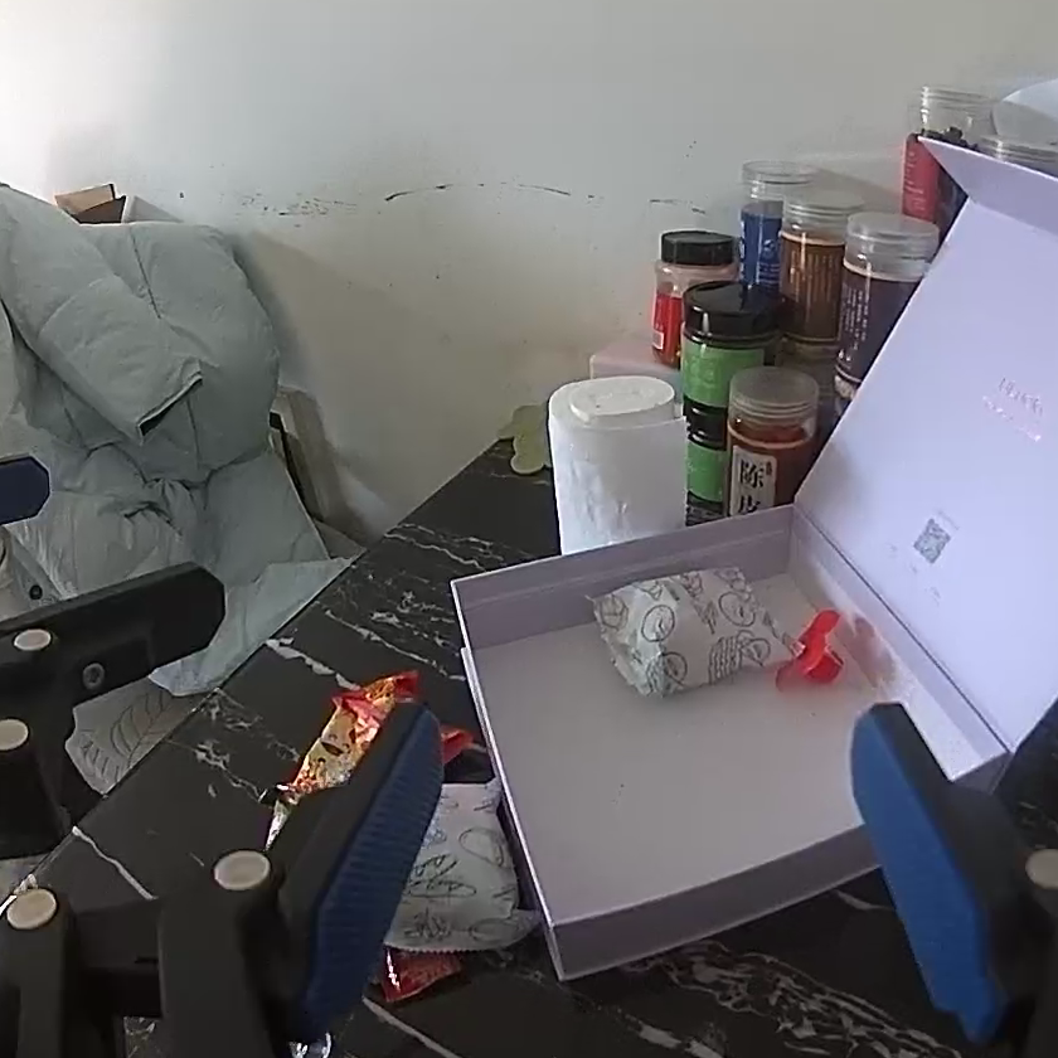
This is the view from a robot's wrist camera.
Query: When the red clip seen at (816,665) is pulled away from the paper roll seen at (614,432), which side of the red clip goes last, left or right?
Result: Left
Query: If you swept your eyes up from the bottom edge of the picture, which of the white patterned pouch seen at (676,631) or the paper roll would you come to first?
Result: The white patterned pouch
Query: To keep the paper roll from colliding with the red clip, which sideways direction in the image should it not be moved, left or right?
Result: Right
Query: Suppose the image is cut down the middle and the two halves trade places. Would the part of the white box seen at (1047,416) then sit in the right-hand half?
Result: No
